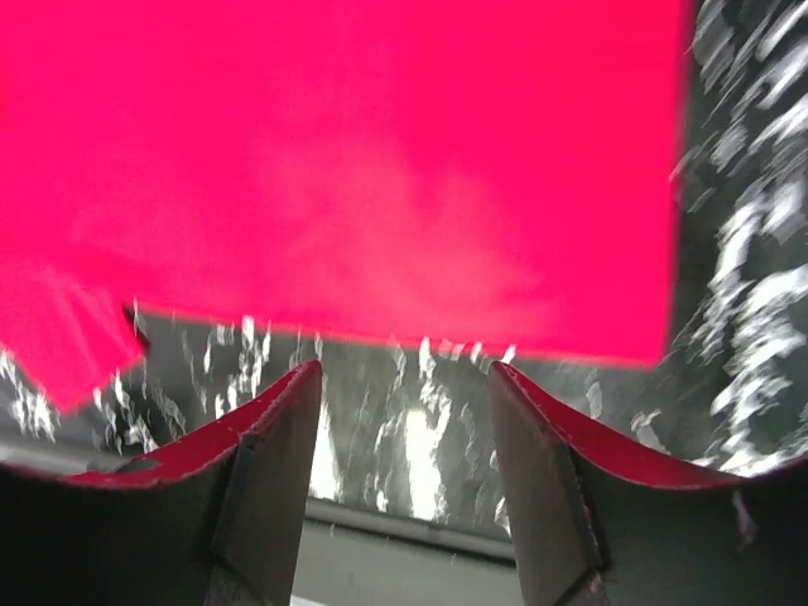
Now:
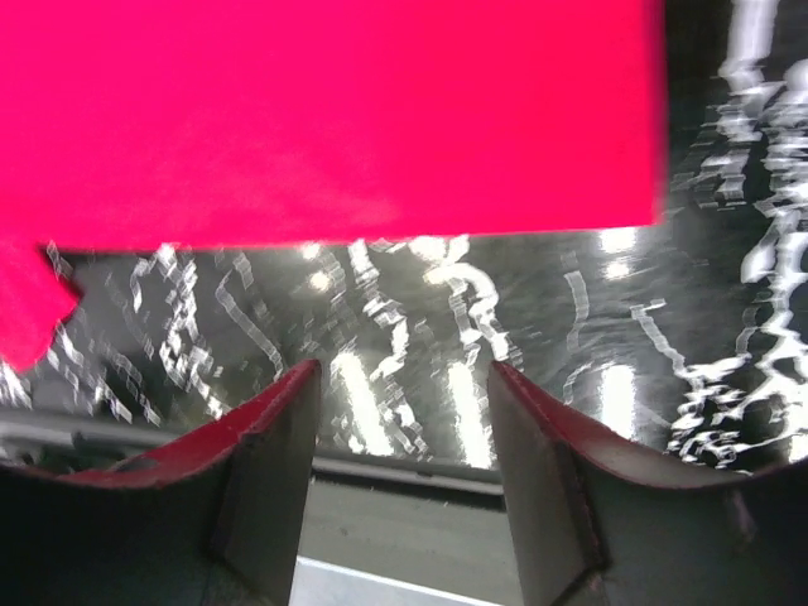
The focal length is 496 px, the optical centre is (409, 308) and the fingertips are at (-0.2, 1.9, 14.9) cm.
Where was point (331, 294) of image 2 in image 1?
[392, 376]
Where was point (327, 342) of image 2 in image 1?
[378, 412]
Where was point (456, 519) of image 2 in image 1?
[460, 575]
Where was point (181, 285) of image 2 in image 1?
[252, 350]
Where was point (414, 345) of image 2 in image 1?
[454, 423]
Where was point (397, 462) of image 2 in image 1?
[414, 518]
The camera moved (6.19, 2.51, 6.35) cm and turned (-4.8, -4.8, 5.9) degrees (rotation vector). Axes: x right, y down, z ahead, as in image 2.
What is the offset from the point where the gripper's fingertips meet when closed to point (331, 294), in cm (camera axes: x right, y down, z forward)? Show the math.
In image 1: (392, 376)
Lens distortion: small
With the camera's turn undone = (392, 376) rotated by (4.8, 4.8, -5.9) degrees = (438, 333)
Parallax in x = 438 - 331 = 107 px
Pixels from centre = 438 - 409 = 29 px
Depth = (focal length × move right - pixels from centre × move ahead) / parallax = (496 × 6.19 - 29 × 6.35) / 107 = (3070.24 - 184.15) / 107 = 2886.09 / 107 = 27.0 cm
Right of the camera = (x - centre x) × depth / focal length = (331 - 409) × 27.0 / 496 = -4.2 cm
Down from the camera = (y - centre y) × depth / focal length = (294 - 308) × 27.0 / 496 = -0.8 cm
Offset = (right, down, depth) - fingertips = (-4.2, -0.8, 27.0) - (-0.2, 1.9, 14.9) = (-4.0, -2.7, 12.1) cm
Would the fingertips close on that exact spot? no
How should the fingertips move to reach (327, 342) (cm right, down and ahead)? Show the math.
In image 1: (378, 412)
Lens distortion: small
With the camera's turn undone = (378, 412) rotated by (4.8, 4.8, -5.9) degrees = (428, 370)
Parallax in x = 428 - 327 = 101 px
Pixels from centre = 428 - 409 = 19 px
Depth = (focal length × move right - pixels from centre × move ahead) / parallax = (496 × 6.19 - 19 × 6.35) / 101 = (3070.24 - 120.65) / 101 = 2949.59 / 101 = 29.2 cm
Right of the camera = (x - centre x) × depth / focal length = (327 - 409) × 29.2 / 496 = -4.8 cm
Down from the camera = (y - centre y) × depth / focal length = (342 - 308) × 29.2 / 496 = 2.0 cm
Offset = (right, down, depth) - fingertips = (-4.8, 2.0, 29.2) - (-0.2, 1.9, 14.9) = (-4.6, 0.1, 14.3) cm
Would the fingertips close on that exact spot? no
